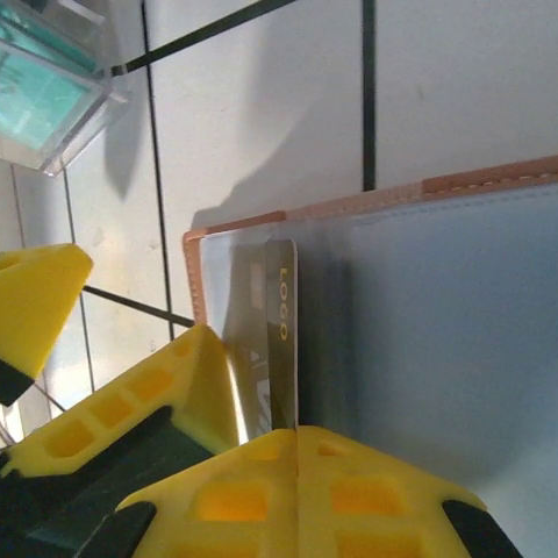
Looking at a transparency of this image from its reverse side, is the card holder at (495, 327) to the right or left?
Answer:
left
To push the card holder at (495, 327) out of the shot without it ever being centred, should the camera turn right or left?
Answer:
left
